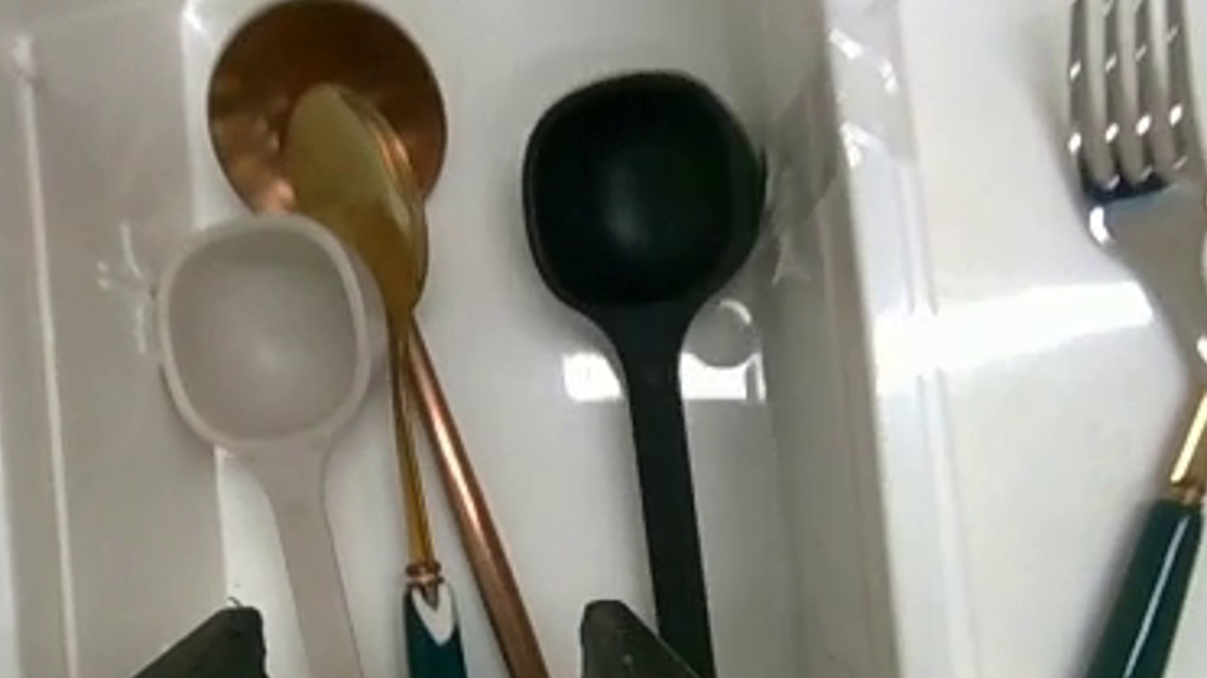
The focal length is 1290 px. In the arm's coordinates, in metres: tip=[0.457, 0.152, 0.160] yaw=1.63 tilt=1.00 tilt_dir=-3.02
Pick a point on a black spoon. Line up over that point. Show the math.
Black spoon: at (644, 173)
Where the gripper would land: (508, 628)
Gap right in the image ~ 0.030 m
Gap up in the image ~ 0.086 m
Image right, in the arm's axes = (cos(yaw), sin(yaw)) = (cos(1.63), sin(1.63)) = (-0.059, 0.998)
Image up, in the arm's axes = (-sin(yaw), cos(yaw)) = (-0.998, -0.059)
Move = gap right * image right + gap up * image up = 0.030 * (-0.059, 0.998) + 0.086 * (-0.998, -0.059) = (-0.088, 0.025) m
Target = tip + move = (0.457, 0.152) + (-0.088, 0.025) = (0.369, 0.177) m
Length of the move = sqrt((-0.088)**2 + 0.025**2) = 0.091 m
Lined up before moving (within 0.02 m)? 0.091 >= 0.02, so no
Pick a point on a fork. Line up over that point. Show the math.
Fork: at (1133, 141)
Where the gripper would land: (508, 628)
Gap right in the image ~ 0.132 m
Gap up in the image ~ 0.097 m
Image right, in the arm's axes = (cos(yaw), sin(yaw)) = (cos(1.63), sin(1.63)) = (-0.059, 0.998)
Image up, in the arm's axes = (-sin(yaw), cos(yaw)) = (-0.998, -0.059)
Move = gap right * image right + gap up * image up = 0.132 * (-0.059, 0.998) + 0.097 * (-0.998, -0.059) = (-0.105, 0.126) m
Target = tip + move = (0.457, 0.152) + (-0.105, 0.126) = (0.352, 0.278) m
Length of the move = sqrt((-0.105)**2 + 0.126**2) = 0.164 m
Lined up before moving (within 0.02 m)? 0.164 >= 0.02, so no
